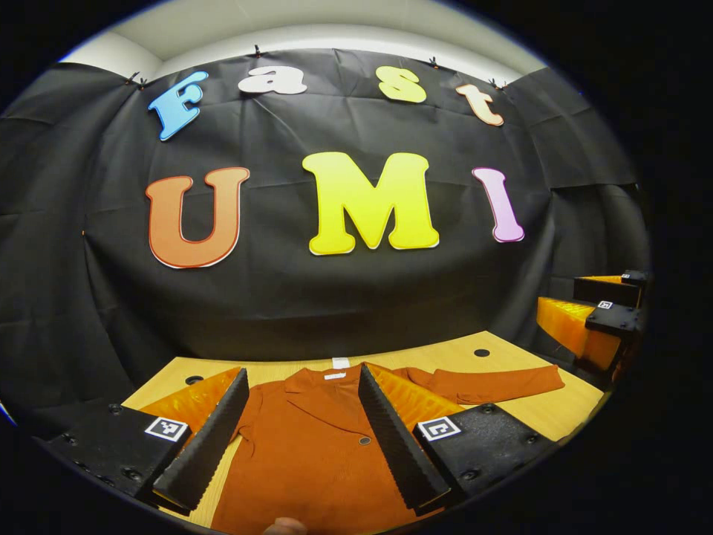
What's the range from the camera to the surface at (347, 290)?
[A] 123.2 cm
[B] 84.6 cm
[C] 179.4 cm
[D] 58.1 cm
D
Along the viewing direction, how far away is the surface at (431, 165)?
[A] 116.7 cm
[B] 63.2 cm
B
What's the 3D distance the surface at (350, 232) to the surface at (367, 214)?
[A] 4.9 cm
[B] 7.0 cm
B
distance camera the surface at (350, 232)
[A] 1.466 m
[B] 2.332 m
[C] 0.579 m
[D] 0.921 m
C
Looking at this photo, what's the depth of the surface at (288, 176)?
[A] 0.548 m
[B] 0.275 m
A
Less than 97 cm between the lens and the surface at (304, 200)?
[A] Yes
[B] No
A
